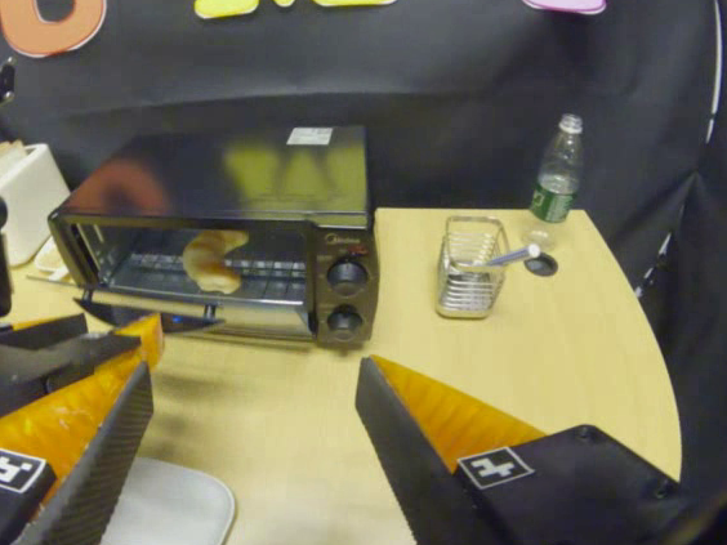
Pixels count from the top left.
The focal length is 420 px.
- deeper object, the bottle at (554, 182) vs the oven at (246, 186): the bottle
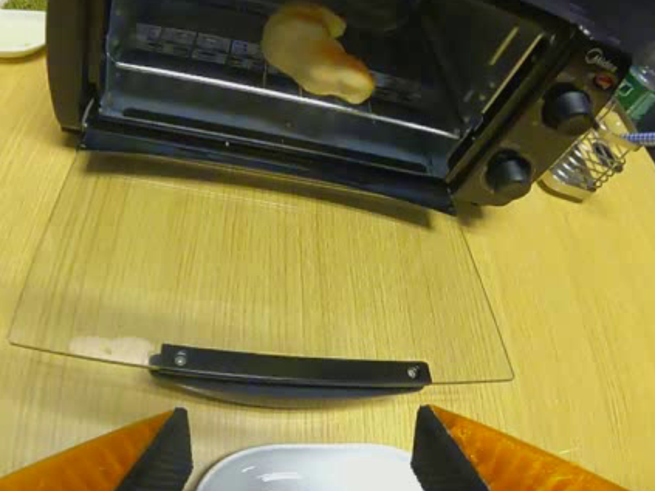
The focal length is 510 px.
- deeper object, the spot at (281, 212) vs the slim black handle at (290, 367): the spot at (281, 212)
